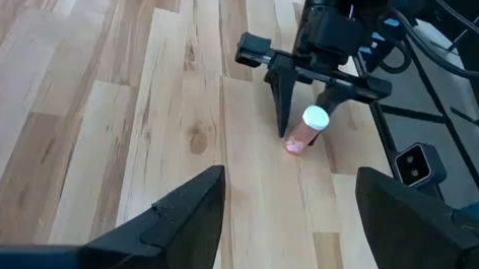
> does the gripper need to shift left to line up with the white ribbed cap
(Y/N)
N
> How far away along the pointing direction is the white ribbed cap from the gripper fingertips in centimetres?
22.5 centimeters
